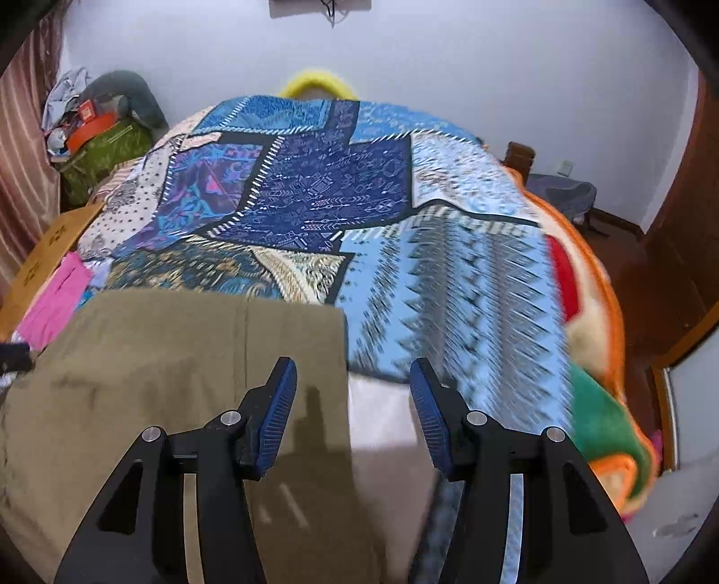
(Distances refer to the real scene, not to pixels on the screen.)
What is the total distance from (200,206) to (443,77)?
1105mm

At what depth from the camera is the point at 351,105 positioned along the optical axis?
16.41 inches

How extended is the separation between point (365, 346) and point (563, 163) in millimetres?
1545

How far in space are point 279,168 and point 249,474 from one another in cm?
38.9

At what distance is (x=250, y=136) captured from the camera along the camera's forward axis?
395 mm

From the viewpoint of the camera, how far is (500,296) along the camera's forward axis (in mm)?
183

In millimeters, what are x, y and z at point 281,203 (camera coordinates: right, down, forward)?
(-86, -115, 326)

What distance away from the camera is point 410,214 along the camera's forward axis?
0.240 metres

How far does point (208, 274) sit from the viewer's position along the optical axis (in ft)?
0.665

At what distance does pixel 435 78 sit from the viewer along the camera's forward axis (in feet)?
2.801

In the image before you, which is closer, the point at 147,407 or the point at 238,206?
the point at 147,407

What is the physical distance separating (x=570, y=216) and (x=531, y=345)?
113.2 centimetres

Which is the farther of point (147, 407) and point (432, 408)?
point (147, 407)

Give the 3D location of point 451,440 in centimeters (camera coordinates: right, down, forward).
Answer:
(3.0, 4.2, 6.9)

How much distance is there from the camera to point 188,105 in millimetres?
992

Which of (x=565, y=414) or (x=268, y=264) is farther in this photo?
(x=268, y=264)

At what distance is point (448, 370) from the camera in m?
0.164

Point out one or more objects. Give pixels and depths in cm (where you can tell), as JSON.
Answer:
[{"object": "orange-green blanket", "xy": [597, 359]}, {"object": "bedspread", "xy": [314, 189], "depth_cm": 32.3}, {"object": "cluttered green bag", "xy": [104, 148]}]
